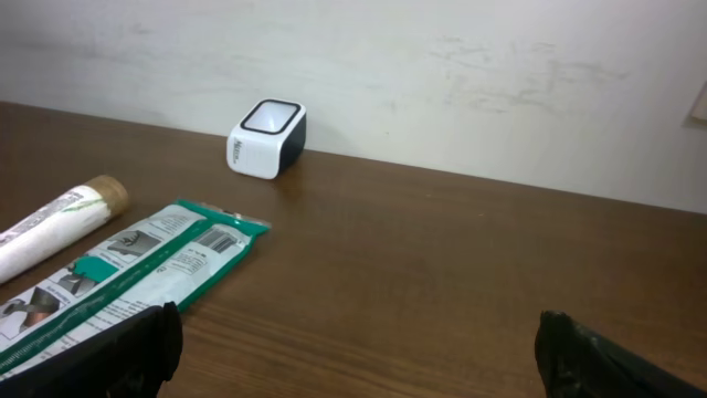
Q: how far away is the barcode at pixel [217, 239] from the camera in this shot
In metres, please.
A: 0.37 meters
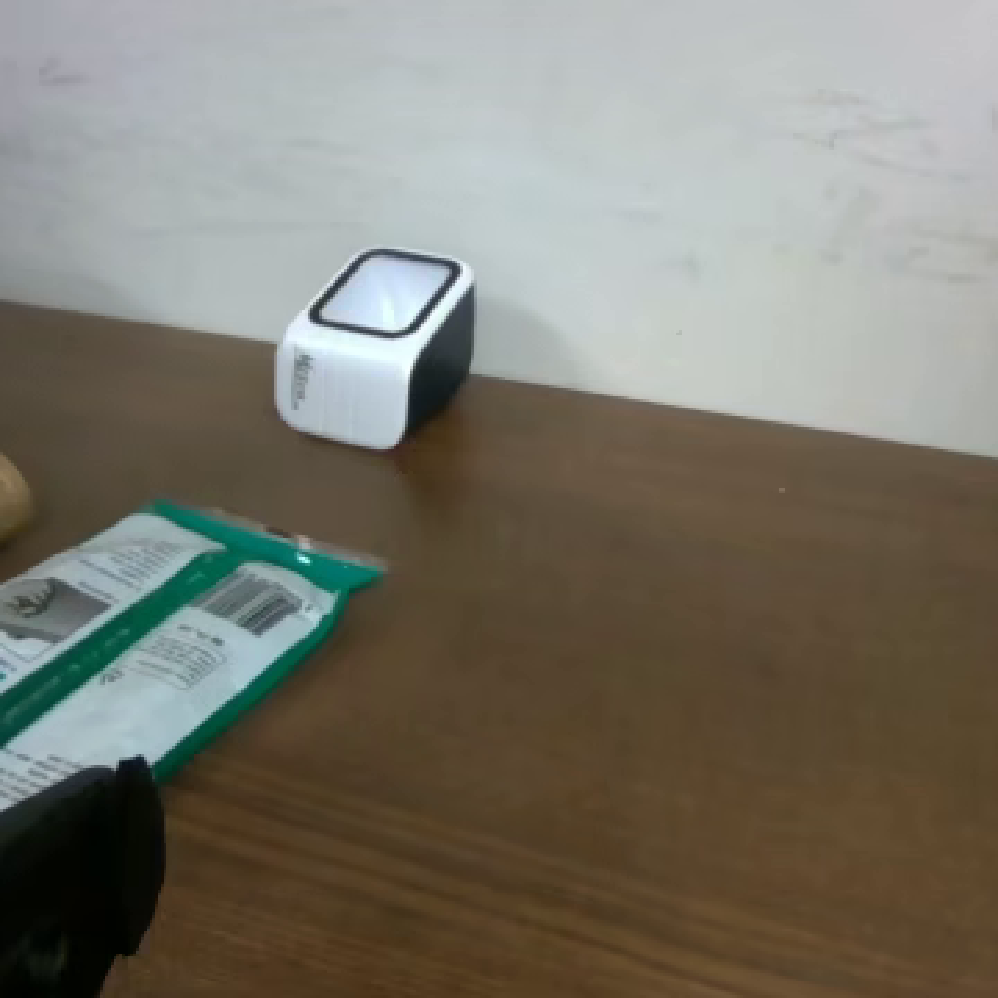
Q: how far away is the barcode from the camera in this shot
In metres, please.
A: 0.37 meters
